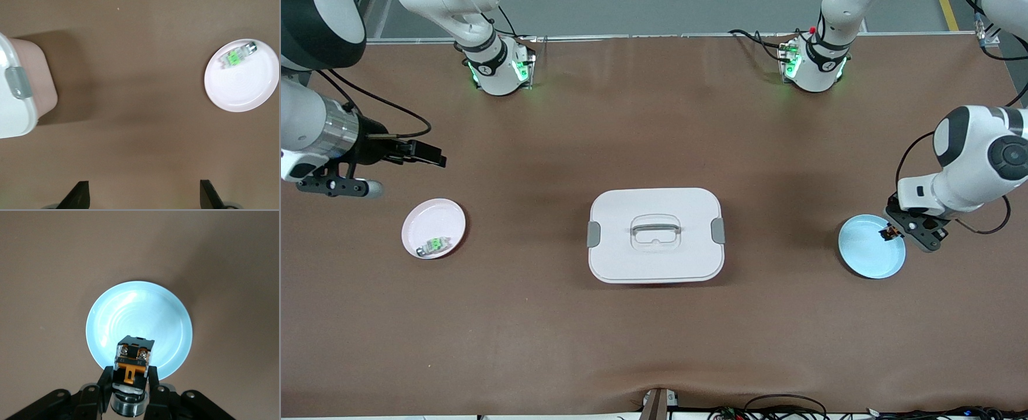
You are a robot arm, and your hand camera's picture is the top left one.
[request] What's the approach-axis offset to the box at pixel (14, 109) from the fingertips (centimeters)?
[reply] Approx. 25.5 centimeters.
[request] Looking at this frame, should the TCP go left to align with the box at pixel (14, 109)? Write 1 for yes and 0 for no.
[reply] 1
